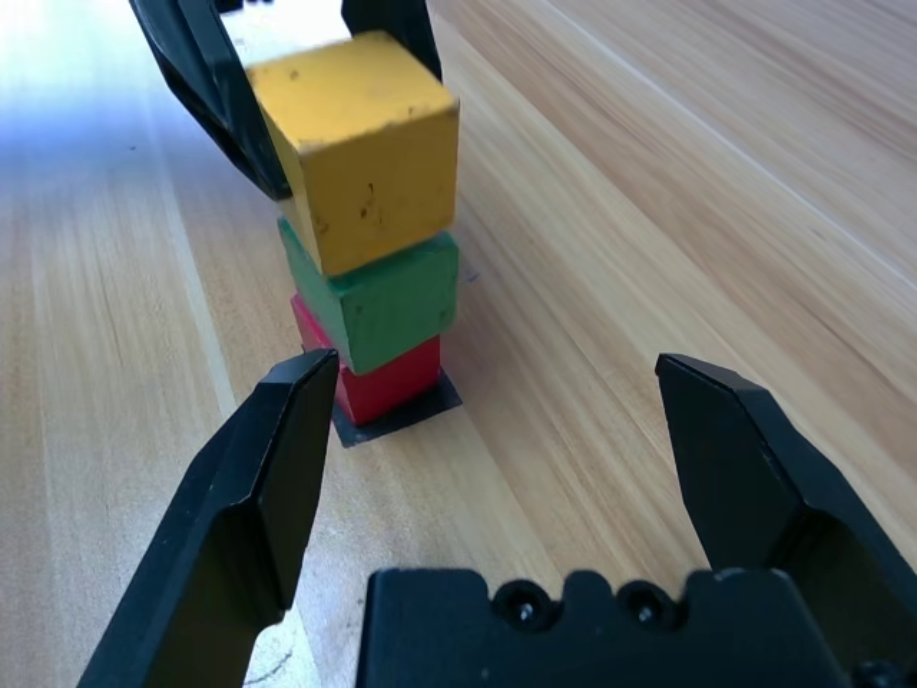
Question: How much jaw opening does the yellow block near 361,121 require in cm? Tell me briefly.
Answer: I'd say 4.4 centimeters.

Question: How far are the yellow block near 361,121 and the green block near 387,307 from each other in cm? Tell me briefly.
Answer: 5.9 centimeters or so.

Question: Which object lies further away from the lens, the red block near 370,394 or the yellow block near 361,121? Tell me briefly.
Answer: The red block, I'd say.

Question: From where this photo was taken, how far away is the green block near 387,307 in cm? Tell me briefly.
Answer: 17.5 centimeters, roughly.

